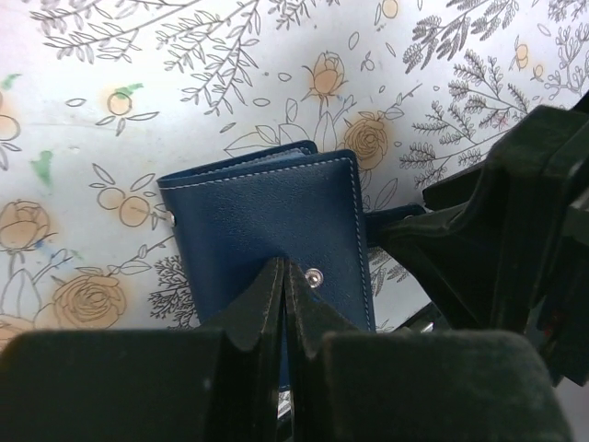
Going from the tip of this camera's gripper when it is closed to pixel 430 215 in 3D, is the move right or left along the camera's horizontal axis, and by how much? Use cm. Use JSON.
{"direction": "right", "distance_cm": 6.0}

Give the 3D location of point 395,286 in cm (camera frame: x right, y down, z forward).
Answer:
(6.4, 3.7, 21.4)

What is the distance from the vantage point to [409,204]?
19.8 centimetres

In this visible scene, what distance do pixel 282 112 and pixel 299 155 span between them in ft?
0.07

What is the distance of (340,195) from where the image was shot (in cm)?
15.1

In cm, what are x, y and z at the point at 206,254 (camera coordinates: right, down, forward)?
(-3.2, 1.2, 14.3)

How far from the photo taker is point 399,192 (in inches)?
7.87

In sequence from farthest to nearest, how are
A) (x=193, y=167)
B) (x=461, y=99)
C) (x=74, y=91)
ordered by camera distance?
(x=461, y=99), (x=193, y=167), (x=74, y=91)

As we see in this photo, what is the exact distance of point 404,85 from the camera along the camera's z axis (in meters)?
0.18

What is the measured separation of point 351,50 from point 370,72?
15 millimetres

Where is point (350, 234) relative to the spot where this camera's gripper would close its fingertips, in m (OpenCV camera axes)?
(0.029, -0.014, 0.008)

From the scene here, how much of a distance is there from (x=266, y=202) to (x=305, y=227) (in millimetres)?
20

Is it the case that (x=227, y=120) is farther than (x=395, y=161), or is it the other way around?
(x=395, y=161)

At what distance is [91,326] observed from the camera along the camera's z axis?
15.0cm

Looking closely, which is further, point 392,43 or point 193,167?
point 392,43

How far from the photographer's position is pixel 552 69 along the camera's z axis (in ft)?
0.74

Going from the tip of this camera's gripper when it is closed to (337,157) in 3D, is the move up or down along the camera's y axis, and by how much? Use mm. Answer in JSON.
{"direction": "up", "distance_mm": 46}

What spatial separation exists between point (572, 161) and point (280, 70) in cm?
11.9

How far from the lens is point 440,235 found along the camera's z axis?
0.13 metres

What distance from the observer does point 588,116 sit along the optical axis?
3.05 inches

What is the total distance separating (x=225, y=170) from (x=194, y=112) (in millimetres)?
30

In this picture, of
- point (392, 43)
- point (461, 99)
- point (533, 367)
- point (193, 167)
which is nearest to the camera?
point (533, 367)

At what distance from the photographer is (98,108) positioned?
0.13 metres

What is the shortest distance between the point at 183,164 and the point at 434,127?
0.14 metres

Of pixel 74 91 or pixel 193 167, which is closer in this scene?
pixel 74 91

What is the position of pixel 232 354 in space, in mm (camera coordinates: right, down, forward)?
(-6, 13, 36)

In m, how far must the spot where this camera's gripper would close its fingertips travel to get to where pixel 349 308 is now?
0.04
